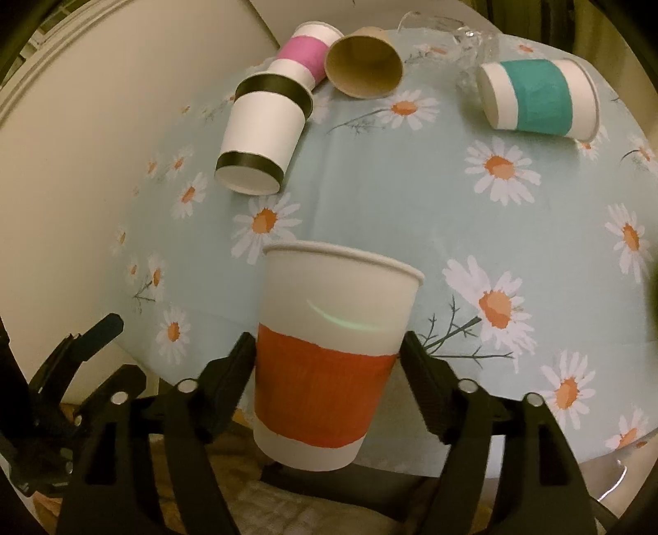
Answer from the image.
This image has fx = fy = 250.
[request] How much is the distance from the red-banded cup at x=329, y=350 to the black-banded cup at x=263, y=136? Answer in centimeters. Return JSON.
[reply] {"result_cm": 15.2}
[request] How far does the daisy tablecloth at x=411, y=214 lie from the point of view of this shot? Answer in centimeters. Return JSON.
[reply] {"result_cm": 15.1}
[request] Let me know the depth of the red-banded cup at x=329, y=350. Answer in centimeters. Return JSON.
[reply] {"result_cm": 8.1}
[request] how far away is point x=446, y=307 from point x=218, y=294
Answer in centimeters. Return JSON.
[reply] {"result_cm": 16.5}
[request] Which is farther out, the brown cup at x=364, y=68 or point x=510, y=274? Return JSON.
[reply] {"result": "brown cup at x=364, y=68"}
